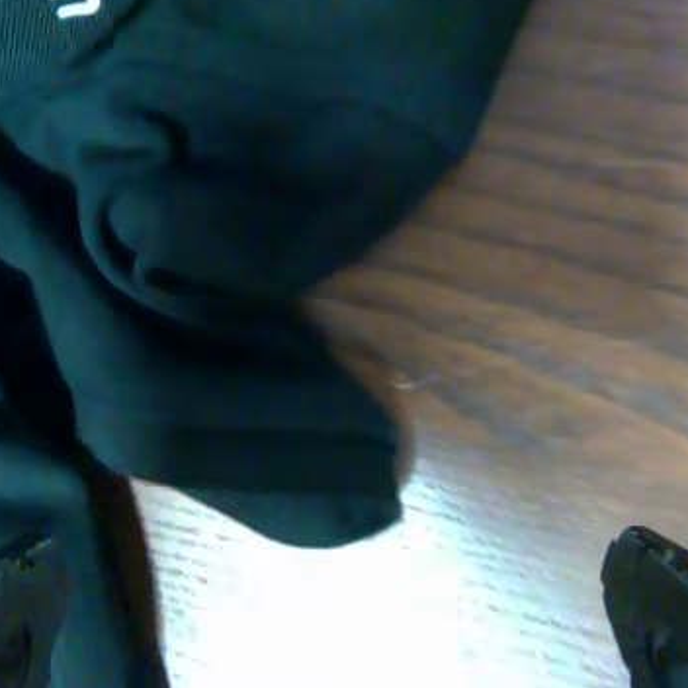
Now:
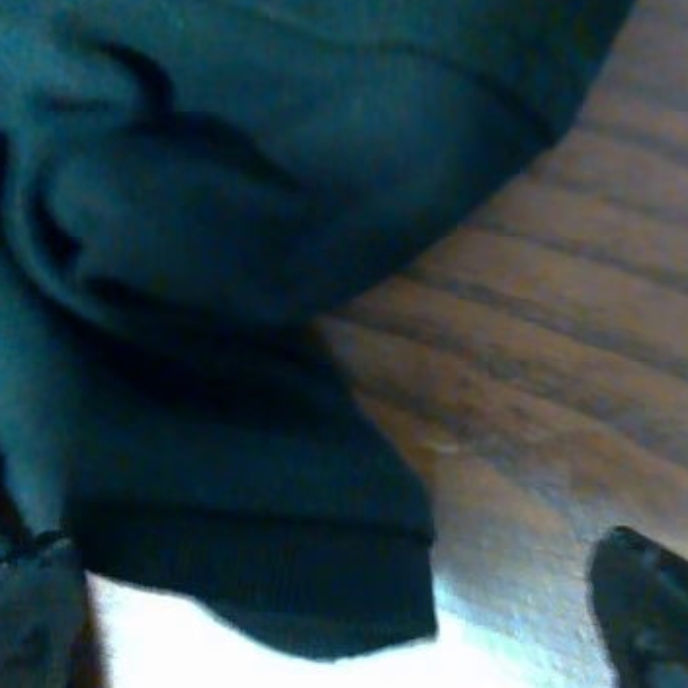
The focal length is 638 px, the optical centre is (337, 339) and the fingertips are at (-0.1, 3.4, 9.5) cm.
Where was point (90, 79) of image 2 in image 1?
[132, 135]
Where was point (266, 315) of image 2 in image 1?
[267, 296]
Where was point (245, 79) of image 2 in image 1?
[240, 127]
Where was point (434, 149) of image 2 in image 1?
[375, 172]
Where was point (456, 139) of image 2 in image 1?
[389, 163]
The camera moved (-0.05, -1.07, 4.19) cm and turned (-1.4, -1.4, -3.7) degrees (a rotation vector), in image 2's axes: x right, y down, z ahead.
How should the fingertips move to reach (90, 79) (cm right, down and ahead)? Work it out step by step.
In image 1: (132, 135)
Lens distortion: small
Without the rotation = (132, 135) rotated by (1.4, 1.4, 3.7) degrees = (161, 107)
Disparity in x = 161 - 90 = 71 px
Pixels from centre = 161 - 337 = -176 px
Depth = (focal length × move right - pixels from centre × move ahead) / disparity = (638 × (-0.05) - (-176) × 4.19) / 71 = (-31.9 - (-737.44)) / 71 = 705.54 / 71 = 9.9 cm
Right of the camera = (x - centre x) × depth / focal length = (90 - 337) × 9.9 / 638 = -3.8 cm
Down from the camera = (y - centre y) × depth / focal length = (79 - 339) × 9.9 / 638 = -4.0 cm
From the fingertips = (right, down, depth) - fingertips = (-3.8, -4.0, 9.9) - (-0.1, 3.4, 9.5) = (-3.7, -7.4, 0.4) cm
Between the fingers? no
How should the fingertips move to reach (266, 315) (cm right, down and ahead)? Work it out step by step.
In image 1: (267, 296)
Lens distortion: small
Without the rotation = (267, 296) rotated by (1.4, 1.4, 3.7) degrees = (286, 277)
Disparity in y = 277 - 315 = -38 px
Pixels from centre = 277 - 339 = -62 px
Depth = (focal length × move down - pixels from centre × move ahead) / disparity = (638 × (-1.07) - (-62) × 4.19) / (-38) = (-682.66 - (-259.78)) / (-38) = -422.88 / (-38) = 11.1 cm
Right of the camera = (x - centre x) × depth / focal length = (266 - 337) × 11.1 / 638 = -1.2 cm
Down from the camera = (y - centre y) × depth / focal length = (315 - 339) × 11.1 / 638 = -0.4 cm
From the fingertips = (right, down, depth) - fingertips = (-1.2, -0.4, 11.1) - (-0.1, 3.4, 9.5) = (-1.1, -3.8, 1.6) cm
Between the fingers? no
